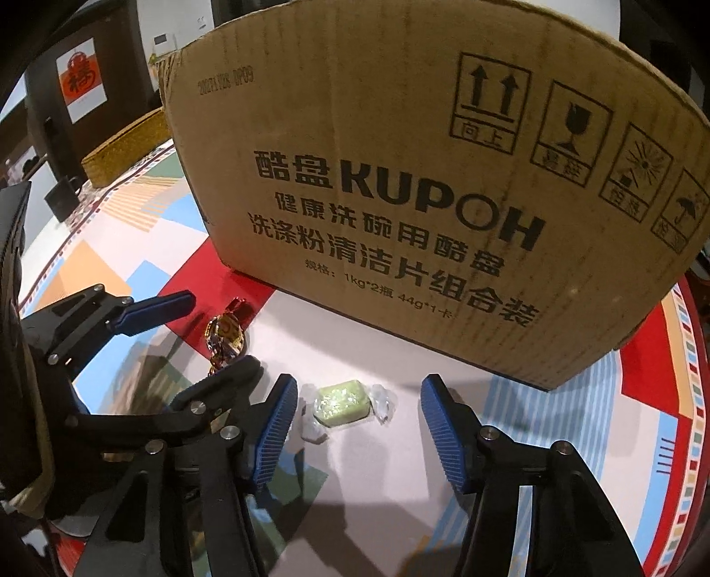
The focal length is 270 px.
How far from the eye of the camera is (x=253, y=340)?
15.4cm

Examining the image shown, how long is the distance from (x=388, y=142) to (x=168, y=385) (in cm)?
17.5

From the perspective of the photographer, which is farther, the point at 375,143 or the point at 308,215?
the point at 308,215

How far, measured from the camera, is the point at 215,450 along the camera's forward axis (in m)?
0.064

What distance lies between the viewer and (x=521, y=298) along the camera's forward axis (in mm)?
85

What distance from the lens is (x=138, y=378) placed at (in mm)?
138

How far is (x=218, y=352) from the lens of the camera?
0.432ft

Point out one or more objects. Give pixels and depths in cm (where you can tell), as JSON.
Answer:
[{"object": "foil candy", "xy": [226, 337], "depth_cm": 13.6}, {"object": "cardboard box", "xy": [421, 186], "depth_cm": 7.3}, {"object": "woven yellow basket", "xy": [126, 148]}, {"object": "pale green candy", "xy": [342, 401], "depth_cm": 12.3}]

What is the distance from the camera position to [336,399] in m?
0.124

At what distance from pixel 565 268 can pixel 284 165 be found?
10.1 cm

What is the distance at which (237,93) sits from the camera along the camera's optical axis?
0.067 metres

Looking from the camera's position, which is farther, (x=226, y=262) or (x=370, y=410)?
(x=226, y=262)

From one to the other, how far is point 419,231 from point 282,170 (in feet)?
0.178

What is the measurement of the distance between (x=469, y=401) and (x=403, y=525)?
72 millimetres

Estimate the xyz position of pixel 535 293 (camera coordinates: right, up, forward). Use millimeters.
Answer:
(61, 4, 81)

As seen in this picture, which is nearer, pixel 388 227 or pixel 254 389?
pixel 388 227

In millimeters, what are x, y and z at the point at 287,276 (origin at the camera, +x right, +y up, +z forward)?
(-40, 16, 149)

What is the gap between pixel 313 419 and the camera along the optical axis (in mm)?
120
